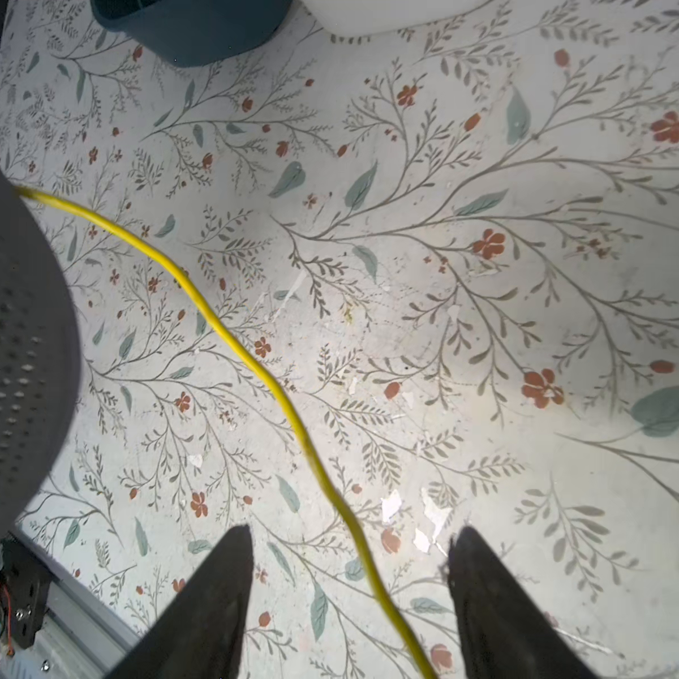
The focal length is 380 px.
how far do the fingers have to go forward to get to the teal bin at (193, 31) -> 280 mm along the approach axis.
Distance between end-effector fingertips and the yellow strip at (257, 366)? -> Estimated at 184 mm.
As viewed from the wrist camera, by how much is the teal bin at (193, 31) above or below the gripper's line? -> 145 mm up relative to the gripper axis.
In the left-right direction, how far is the teal bin at (193, 31) from the fingers? -> Just about 112 mm to the left.
